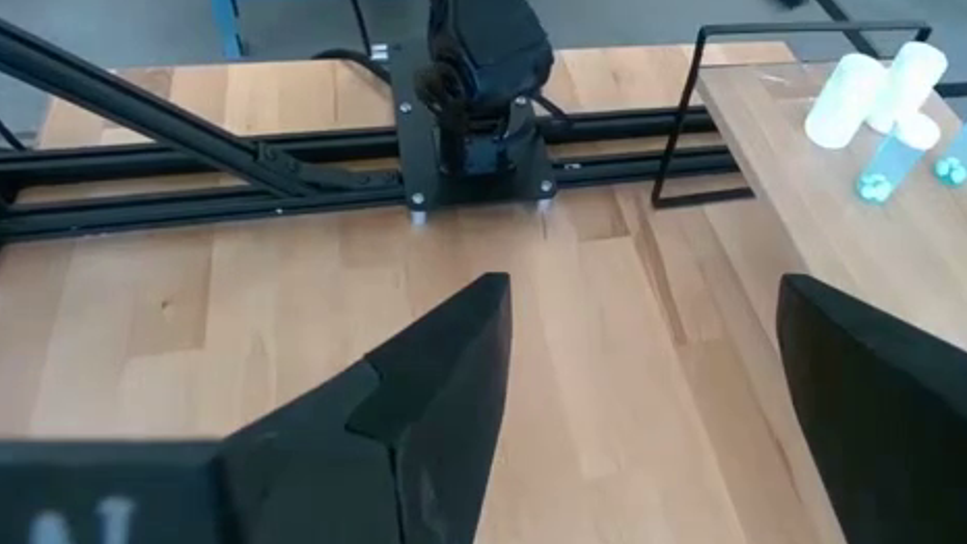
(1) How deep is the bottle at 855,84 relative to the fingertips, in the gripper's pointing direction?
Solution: 0.337 meters or so.
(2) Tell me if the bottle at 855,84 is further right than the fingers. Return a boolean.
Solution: True
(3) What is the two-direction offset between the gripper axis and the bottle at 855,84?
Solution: Move the gripper 0.175 meters right and 0.032 meters down.
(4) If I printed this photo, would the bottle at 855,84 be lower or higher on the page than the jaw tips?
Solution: The bottle at 855,84 is higher in the photo.
